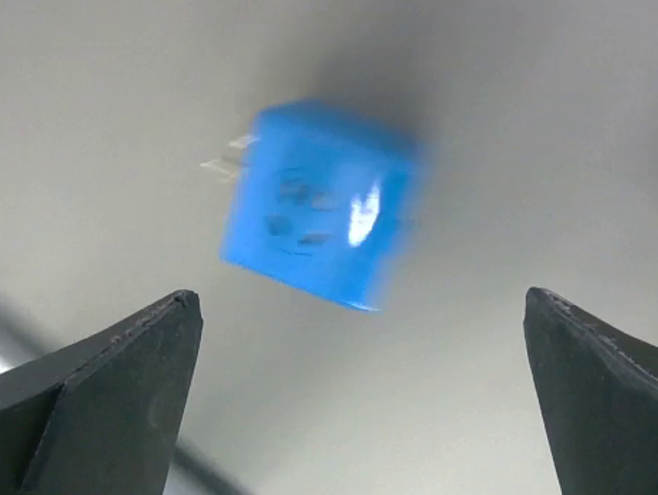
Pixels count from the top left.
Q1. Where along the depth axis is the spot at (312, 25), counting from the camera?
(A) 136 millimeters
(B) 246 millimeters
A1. (B)

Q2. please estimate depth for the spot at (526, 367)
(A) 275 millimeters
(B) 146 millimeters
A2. (A)

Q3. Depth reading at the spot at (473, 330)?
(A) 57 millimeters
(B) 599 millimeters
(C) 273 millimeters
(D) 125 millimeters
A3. (C)

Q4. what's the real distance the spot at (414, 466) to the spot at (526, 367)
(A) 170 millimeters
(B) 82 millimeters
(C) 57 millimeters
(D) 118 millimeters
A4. (B)

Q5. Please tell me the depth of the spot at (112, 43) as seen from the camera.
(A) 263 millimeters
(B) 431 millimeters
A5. (A)

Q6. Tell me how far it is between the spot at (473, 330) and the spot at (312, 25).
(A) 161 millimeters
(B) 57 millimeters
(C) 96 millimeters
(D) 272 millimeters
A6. (A)

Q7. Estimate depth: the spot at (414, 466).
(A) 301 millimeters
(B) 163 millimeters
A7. (A)

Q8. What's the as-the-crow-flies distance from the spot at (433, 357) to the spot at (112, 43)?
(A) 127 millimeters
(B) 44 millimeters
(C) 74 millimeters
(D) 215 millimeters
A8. (D)

